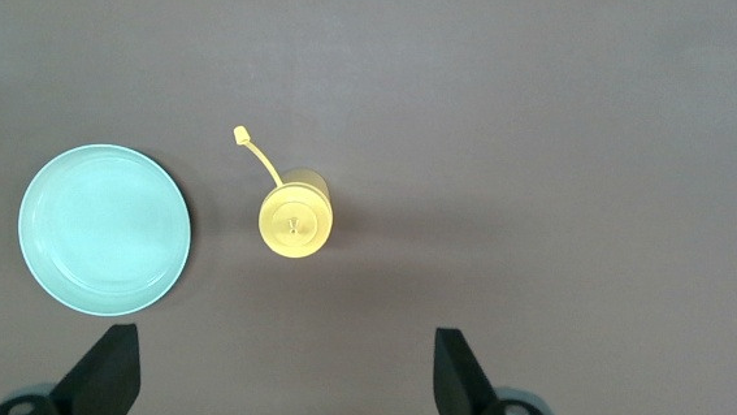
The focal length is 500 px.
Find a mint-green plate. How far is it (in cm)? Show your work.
Position in the image: (103, 220)
Opposite edges: (18, 230), (190, 230)
Span in the image = 190 - 18 = 172 px
Physical span ≈ 19.6 cm
Depth = focal length · physical span / span in the image = 500 · 19.6 / 172 = 57.0 cm
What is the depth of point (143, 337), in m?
0.602
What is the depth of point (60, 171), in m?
0.572
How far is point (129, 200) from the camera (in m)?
0.582
